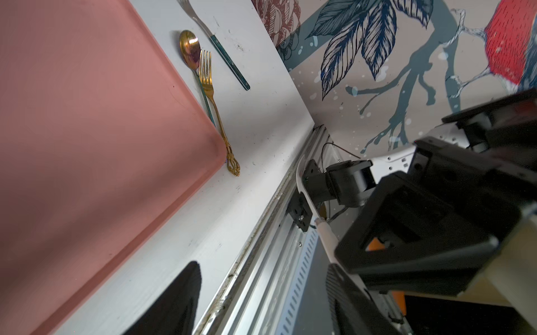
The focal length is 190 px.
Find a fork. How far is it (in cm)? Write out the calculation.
Pixel: (205, 67)
Edge pixels: (201, 51), (233, 173)
Apparent size = √((233 − 201)² + (173 − 51)²) = 126 px
Actual size ≈ 21.0 cm
Distance from the camera = focal length × actual size ÷ apparent size = 190 × 21.0 ÷ 126 = 31.7 cm
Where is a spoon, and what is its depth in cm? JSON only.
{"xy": [189, 43], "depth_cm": 30.4}
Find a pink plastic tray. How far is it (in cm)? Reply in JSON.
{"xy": [112, 147], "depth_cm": 20.3}
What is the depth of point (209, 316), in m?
0.245
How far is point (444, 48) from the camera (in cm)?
47.6
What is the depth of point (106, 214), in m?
0.184
